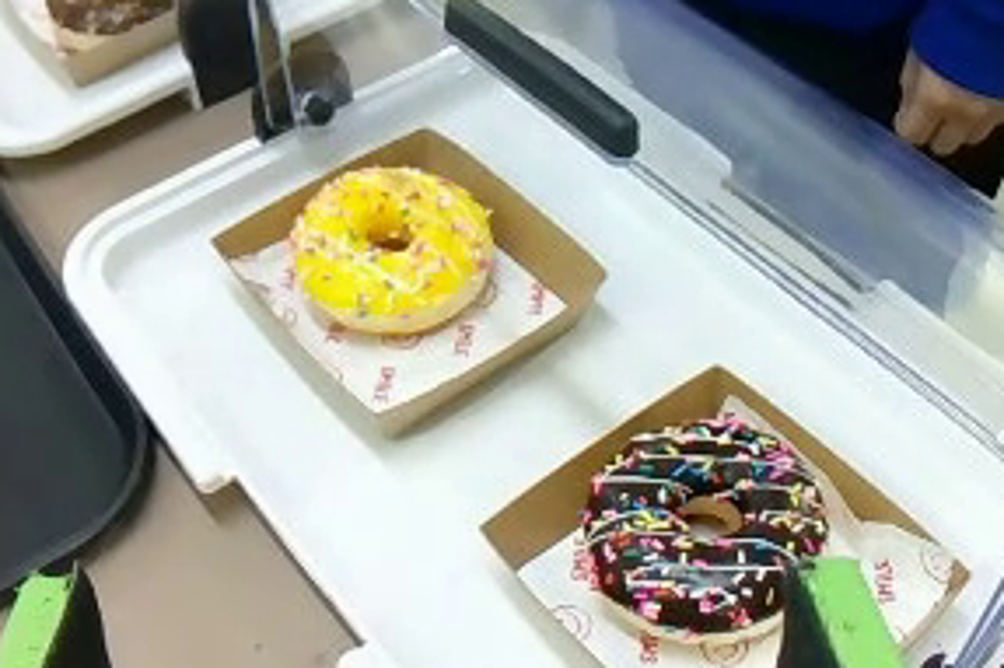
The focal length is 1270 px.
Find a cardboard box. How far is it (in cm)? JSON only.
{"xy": [526, 229], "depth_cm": 60.4}
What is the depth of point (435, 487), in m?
0.521
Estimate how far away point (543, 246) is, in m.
0.597
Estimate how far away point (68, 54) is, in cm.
73.3
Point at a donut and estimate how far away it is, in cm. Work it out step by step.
Position in the image: (393, 246)
Edges: (295, 251), (491, 251)
Size in the image = 491 - 295 = 196 px
Actual size ~ 9.1 cm
Depth = focal length * actual size / size in the image = 1270 * 9.1 / 196 = 59.0 cm
